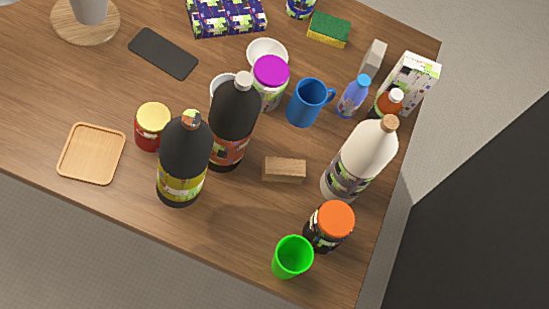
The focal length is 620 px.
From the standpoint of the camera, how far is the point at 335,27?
57.63 inches

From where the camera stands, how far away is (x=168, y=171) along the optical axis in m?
1.093

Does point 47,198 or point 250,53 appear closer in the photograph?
point 250,53

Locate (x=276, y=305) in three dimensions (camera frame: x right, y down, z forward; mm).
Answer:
(7, 517, 2150)

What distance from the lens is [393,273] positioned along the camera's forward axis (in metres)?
2.251

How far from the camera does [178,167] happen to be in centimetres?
105.8

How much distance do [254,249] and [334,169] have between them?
0.225 m

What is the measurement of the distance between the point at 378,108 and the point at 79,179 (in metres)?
0.632

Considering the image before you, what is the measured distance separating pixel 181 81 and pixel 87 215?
3.181 ft

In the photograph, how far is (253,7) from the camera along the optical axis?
143.4cm

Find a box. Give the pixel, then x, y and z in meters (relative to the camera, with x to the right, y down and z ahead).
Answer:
[372,59], at (0.225, -0.218, 1.391)

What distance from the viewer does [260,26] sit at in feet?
4.708

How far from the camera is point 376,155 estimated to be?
1097 millimetres

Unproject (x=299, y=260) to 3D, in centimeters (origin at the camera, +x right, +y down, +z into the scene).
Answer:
(4.9, 20.6, 122.0)

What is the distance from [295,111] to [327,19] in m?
0.286

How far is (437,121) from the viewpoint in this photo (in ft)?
8.519

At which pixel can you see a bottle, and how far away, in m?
[232, 120], 1.081 m
